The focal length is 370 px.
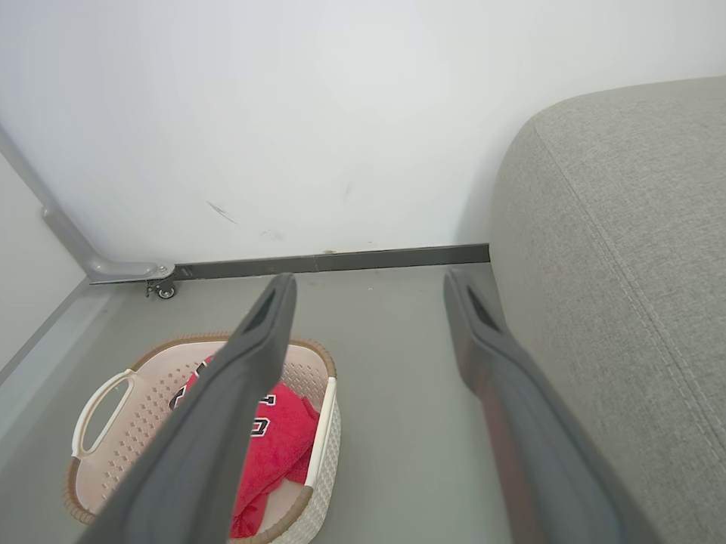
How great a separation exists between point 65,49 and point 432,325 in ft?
2.352

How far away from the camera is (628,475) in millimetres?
207

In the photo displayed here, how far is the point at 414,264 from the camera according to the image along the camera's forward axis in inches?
29.88

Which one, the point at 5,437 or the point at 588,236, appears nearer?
the point at 588,236

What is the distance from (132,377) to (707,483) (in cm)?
55.1

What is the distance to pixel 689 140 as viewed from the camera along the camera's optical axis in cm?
29.5

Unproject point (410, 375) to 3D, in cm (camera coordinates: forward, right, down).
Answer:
(58.8, 7.4, 16.2)

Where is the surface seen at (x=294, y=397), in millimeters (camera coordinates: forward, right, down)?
(464, -85, 156)

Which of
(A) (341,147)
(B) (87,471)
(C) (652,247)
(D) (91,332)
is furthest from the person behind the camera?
(D) (91,332)

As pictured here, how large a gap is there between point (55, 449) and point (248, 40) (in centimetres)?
70.2

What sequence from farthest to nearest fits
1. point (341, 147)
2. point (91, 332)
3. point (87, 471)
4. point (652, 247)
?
point (91, 332), point (341, 147), point (87, 471), point (652, 247)

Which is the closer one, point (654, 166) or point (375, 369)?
point (654, 166)

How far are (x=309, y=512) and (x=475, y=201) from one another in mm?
515

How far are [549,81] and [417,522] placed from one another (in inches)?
22.84

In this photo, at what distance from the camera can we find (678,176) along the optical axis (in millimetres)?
270

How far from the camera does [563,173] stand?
1.120 ft

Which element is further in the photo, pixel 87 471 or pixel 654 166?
pixel 87 471

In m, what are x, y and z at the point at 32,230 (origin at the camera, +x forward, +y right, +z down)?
(0.664, -0.624, -0.078)

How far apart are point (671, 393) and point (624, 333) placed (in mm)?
44

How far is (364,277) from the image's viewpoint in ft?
2.510

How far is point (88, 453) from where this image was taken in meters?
0.403

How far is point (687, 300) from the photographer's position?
0.694ft

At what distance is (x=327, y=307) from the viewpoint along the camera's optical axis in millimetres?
723
